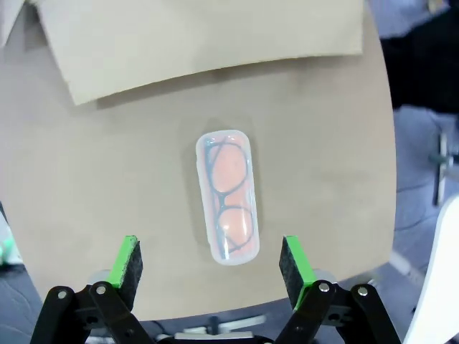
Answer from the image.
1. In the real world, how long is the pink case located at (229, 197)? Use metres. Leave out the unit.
0.167
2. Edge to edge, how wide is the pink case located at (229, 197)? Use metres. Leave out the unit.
0.062
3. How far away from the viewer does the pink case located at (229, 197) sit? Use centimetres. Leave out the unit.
30.9
